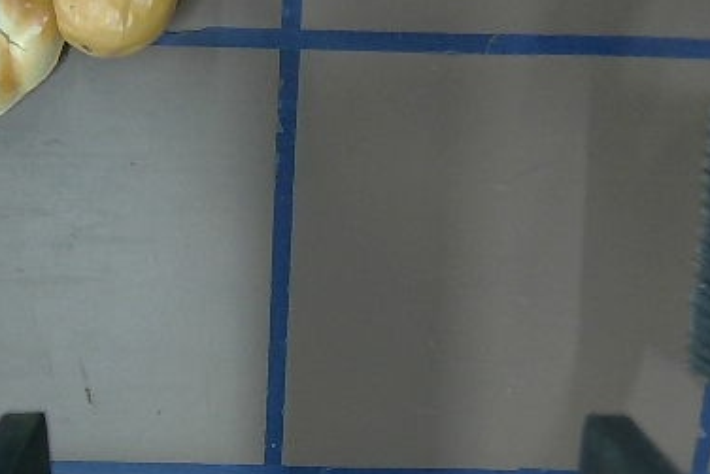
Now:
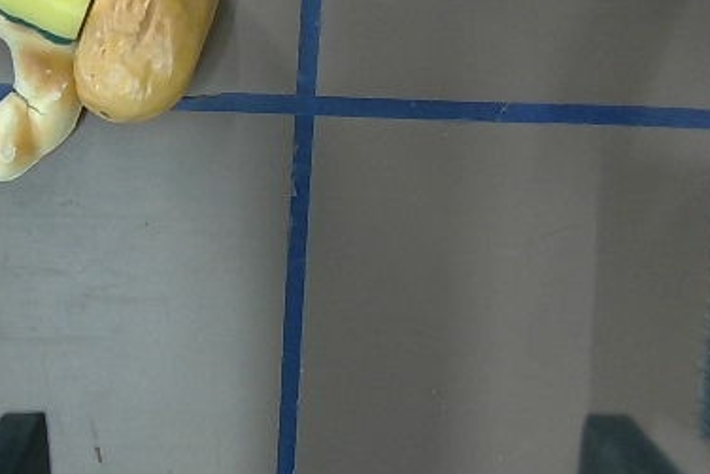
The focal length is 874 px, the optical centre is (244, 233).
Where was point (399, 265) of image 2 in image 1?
[387, 201]
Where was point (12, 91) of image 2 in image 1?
out of view
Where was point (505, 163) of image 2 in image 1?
[493, 96]
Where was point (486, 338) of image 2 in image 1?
[475, 274]
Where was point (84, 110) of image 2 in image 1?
[65, 45]
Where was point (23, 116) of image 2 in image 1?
[4, 51]
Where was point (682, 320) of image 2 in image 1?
[672, 253]
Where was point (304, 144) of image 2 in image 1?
[290, 79]
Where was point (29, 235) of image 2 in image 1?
[13, 175]
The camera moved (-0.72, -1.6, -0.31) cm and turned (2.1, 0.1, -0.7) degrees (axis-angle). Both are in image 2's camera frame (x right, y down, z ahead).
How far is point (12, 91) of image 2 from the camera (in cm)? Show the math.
In image 1: out of view, so can't triangulate
Estimated depth: about 42.5 cm
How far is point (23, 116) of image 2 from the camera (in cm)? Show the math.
In image 1: (4, 51)
Lens distortion: small
Corrected for the turn = (4, 51) rotated by (-2.1, -0.1, 0.7) degrees = (6, 81)
Disparity in y = 81 - 116 = -35 px
Pixels from centre = 81 - 233 = -152 px
Depth = (focal length * move down - pixels from centre * move ahead) / disparity = (874 * (-1.6) - (-152) * (-0.31)) / (-35) = (-1398.4 - 47.12) / (-35) = -1445.52 / (-35) = 41.3 cm
